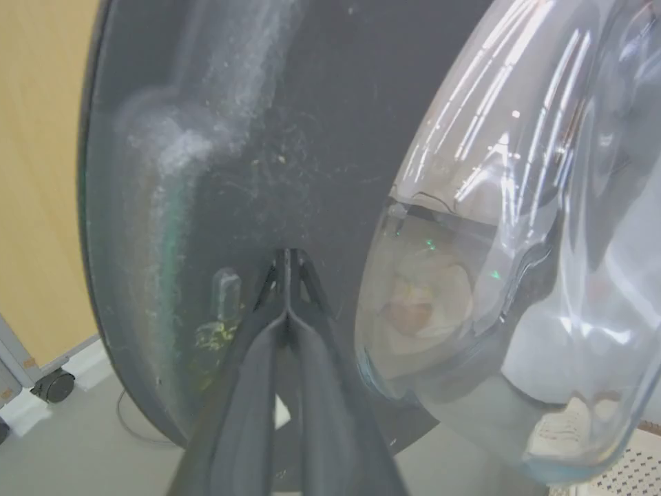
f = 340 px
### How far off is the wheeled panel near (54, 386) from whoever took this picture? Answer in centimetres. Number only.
62.2

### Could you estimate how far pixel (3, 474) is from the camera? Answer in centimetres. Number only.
51.2

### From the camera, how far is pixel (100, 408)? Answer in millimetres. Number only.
618

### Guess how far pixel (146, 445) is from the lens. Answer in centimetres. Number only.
55.8

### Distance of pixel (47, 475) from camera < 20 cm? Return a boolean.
False

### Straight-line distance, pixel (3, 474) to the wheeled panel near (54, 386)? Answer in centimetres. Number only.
16.0

